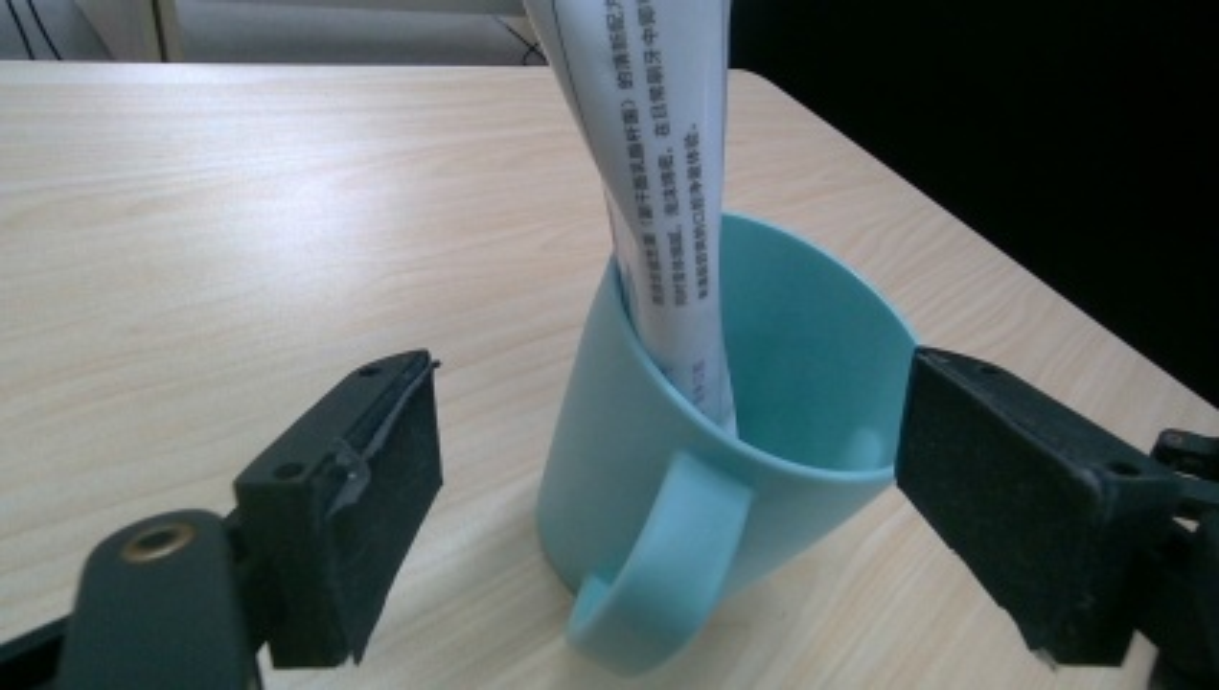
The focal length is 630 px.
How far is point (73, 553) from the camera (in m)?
0.155
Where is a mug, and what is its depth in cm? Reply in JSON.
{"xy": [682, 507], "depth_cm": 11.4}
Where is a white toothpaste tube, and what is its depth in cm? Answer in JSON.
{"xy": [636, 50], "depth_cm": 8.5}
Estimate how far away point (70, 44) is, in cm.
127.1
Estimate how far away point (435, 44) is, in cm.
175.8
